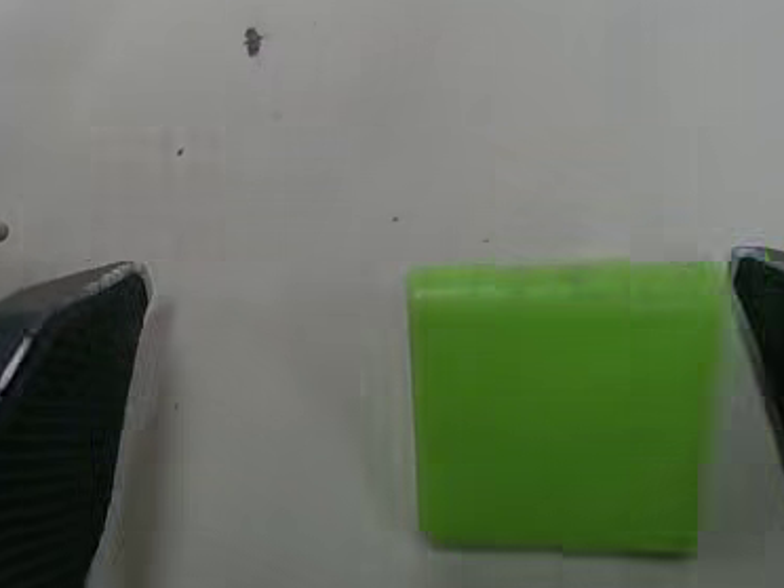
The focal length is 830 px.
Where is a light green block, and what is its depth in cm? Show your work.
Position in the image: (567, 403)
Edges: (414, 408), (711, 408)
Apparent size = 711 − 414 = 297 px
Physical size ≈ 2.9 cm
Distance = focal length × physical size / apparent size = 830 × 2.9 / 297 = 8.1 cm
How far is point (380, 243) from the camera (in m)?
0.107
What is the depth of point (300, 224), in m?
0.111
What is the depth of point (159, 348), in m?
0.104
